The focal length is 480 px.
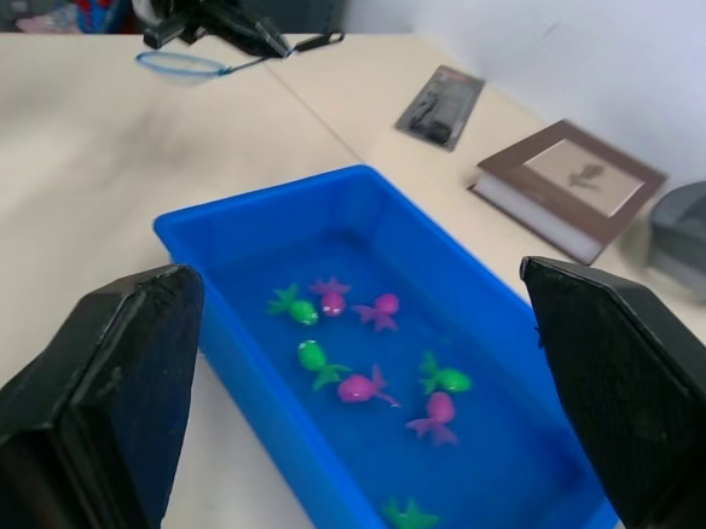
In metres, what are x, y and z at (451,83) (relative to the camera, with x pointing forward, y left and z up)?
(0.784, -0.163, 0.300)

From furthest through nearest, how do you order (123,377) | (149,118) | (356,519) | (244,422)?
(149,118) → (244,422) → (356,519) → (123,377)

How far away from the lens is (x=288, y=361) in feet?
1.03

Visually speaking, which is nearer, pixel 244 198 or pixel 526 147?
pixel 244 198

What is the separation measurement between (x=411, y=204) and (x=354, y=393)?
156mm

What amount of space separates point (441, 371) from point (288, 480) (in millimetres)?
131

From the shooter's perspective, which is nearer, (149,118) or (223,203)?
(223,203)

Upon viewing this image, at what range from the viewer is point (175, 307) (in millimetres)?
81

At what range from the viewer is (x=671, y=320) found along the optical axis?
0.221 feet

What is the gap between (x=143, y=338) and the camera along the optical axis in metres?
0.07

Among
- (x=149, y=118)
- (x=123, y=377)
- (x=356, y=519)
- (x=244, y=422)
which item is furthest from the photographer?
(x=149, y=118)

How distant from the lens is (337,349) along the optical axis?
1.091ft

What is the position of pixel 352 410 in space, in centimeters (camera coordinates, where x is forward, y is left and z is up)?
(30.4, 0.1, -9.3)

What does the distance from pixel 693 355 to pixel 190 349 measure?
0.265 feet

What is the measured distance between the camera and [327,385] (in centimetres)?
31.0

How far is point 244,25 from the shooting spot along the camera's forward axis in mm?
325

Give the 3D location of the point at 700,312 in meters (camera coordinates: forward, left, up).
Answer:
(0.497, -0.362, -0.050)

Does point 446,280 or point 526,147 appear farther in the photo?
point 526,147

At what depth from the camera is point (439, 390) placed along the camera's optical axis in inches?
12.88

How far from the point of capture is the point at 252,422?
0.927ft

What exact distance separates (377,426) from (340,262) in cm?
14.1

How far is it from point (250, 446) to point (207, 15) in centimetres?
29.1
